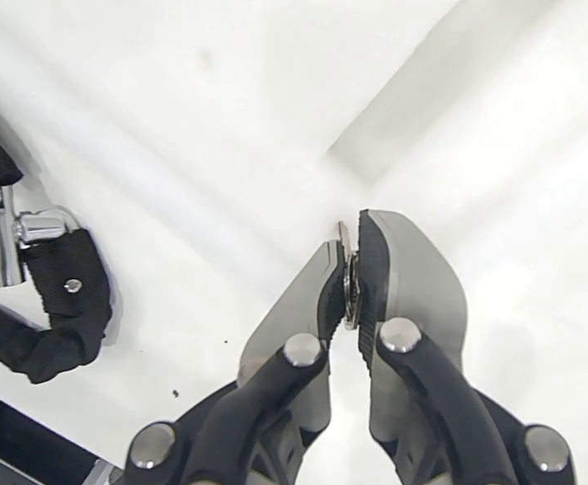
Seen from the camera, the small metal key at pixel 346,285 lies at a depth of 4.7 inches.
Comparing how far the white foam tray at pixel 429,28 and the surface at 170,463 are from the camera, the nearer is the surface at 170,463.
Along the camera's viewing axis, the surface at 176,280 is 9.5 inches out.
